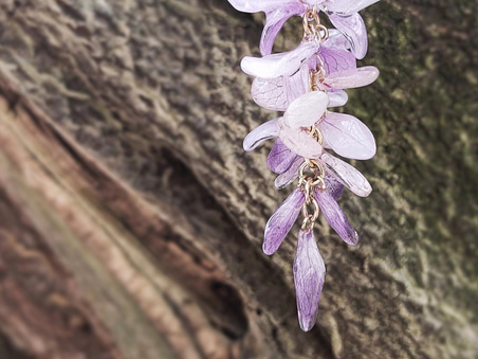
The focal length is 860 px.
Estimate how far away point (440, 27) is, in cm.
16.0
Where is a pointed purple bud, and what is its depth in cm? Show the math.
Pixel: (308, 279)
Edge pixels: (307, 330), (308, 231)
Size in pixels = √((308 - 307)² + (330 - 231)²) = 99 px
Actual size ≈ 1.5 cm
Distance from the camera = focal length · actual size / size in pixels = 860 · 1.5 / 99 = 13.0 cm
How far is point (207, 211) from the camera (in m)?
0.17
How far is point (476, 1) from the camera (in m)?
0.16
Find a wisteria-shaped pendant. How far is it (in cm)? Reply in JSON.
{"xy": [319, 42], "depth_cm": 12.9}
